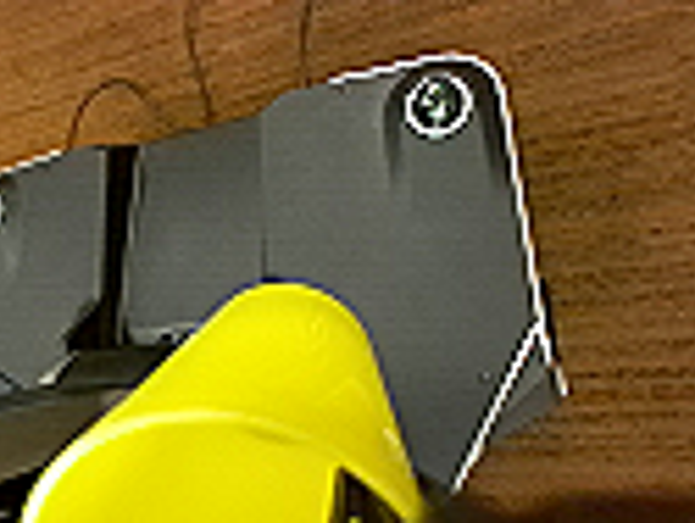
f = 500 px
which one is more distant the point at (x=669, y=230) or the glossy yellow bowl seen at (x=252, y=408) The point at (x=669, y=230)
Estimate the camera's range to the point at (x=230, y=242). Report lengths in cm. 52.5 cm
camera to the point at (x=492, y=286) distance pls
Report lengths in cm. 41.4 cm
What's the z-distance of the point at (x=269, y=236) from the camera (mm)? 474 mm
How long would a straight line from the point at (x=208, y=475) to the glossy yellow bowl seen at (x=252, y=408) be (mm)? 35 mm
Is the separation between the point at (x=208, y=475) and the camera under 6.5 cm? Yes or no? No
